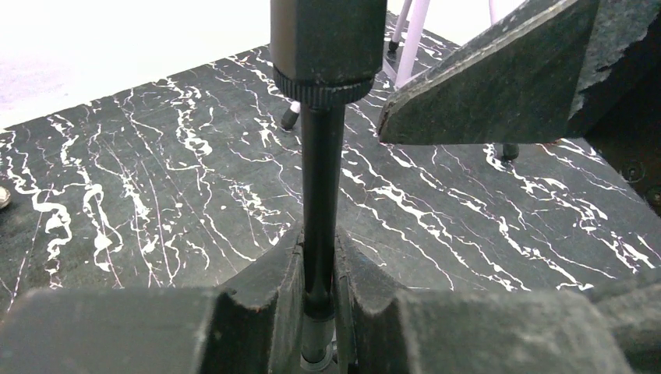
Compared with the surface at (x=550, y=213), is the surface at (x=425, y=334) closer to the camera? Reply YES or NO.
Answer:
YES.
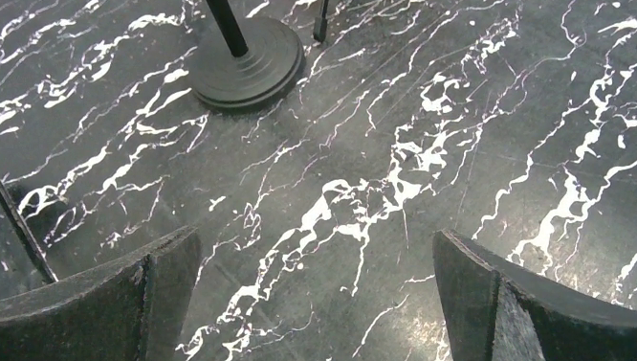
Compared with the surface at (x=210, y=331), is the surface at (x=607, y=56) closer to the camera? Reply YES or NO.
Answer:
NO.
